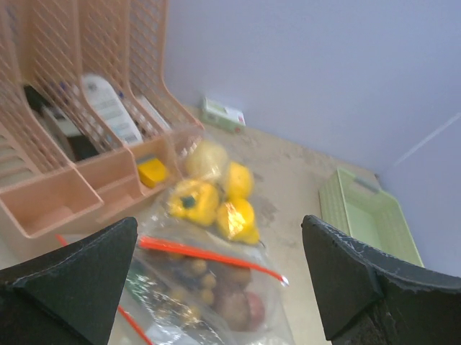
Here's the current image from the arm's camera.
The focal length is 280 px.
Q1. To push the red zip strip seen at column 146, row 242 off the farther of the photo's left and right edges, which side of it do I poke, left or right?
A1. left

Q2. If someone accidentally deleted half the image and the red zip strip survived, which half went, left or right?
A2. right

